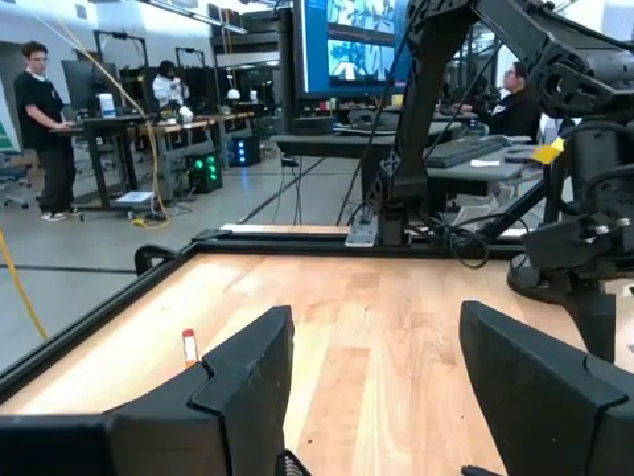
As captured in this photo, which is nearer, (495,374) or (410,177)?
(495,374)

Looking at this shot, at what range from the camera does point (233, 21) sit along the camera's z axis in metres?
5.568

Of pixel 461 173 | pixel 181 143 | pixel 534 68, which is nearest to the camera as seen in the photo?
pixel 534 68

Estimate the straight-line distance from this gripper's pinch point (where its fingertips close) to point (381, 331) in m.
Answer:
0.418

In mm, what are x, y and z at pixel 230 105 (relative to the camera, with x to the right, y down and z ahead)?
(-1099, -1691, 5507)

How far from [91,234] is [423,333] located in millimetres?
3948

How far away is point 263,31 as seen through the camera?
555.4 centimetres

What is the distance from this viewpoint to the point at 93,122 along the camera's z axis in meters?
3.849

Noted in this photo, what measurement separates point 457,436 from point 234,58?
5.862m

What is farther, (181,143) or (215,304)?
(181,143)

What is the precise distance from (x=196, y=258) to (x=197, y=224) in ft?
10.593

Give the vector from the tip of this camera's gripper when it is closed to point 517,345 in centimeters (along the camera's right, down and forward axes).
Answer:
(2.2, 0.0, -3.2)

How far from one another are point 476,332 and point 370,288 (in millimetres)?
533

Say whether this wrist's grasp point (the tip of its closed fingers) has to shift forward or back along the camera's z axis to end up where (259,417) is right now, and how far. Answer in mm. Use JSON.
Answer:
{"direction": "back", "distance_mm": 33}

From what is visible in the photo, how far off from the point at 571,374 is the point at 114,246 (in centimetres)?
379.4

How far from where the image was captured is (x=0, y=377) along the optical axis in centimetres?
43.8

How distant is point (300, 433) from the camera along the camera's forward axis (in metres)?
0.363

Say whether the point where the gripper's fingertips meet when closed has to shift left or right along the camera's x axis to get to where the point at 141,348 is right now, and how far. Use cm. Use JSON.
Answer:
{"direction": "left", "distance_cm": 21.9}

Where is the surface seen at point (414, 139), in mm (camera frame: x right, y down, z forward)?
(148, -149, 646)

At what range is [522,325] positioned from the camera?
0.284 feet

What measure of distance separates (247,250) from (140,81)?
4.132m

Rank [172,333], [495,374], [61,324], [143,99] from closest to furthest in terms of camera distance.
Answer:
[495,374] < [172,333] < [61,324] < [143,99]

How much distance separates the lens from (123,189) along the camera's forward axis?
4584 mm

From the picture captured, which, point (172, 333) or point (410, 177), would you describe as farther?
point (410, 177)

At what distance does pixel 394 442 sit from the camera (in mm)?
346

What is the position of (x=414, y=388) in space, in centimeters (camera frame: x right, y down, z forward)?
(9.4, 14.6, 40.9)

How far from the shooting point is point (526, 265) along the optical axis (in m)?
0.608
